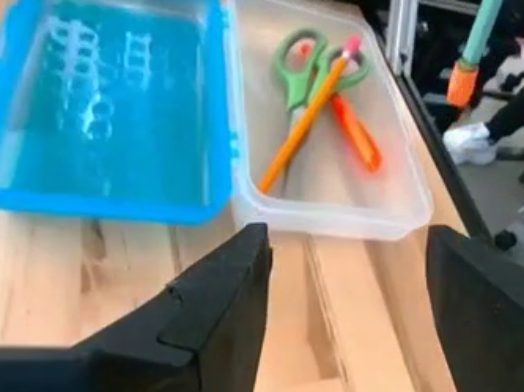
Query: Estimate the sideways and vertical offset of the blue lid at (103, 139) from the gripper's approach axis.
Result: Move 0.143 m to the left and 0.041 m down.
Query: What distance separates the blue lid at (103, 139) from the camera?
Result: It's roughly 0.324 m from the lens.
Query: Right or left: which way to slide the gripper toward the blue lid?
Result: That's left.
